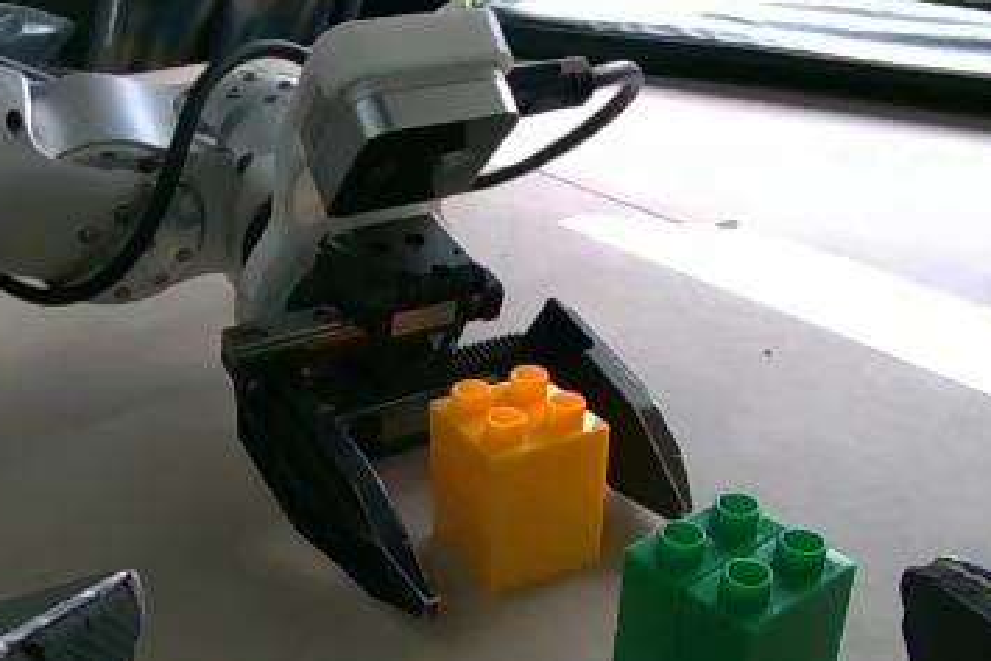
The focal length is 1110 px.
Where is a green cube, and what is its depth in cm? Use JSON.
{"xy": [735, 598], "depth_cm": 19.9}
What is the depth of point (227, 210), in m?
0.329
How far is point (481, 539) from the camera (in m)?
0.262
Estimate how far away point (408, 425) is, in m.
0.303
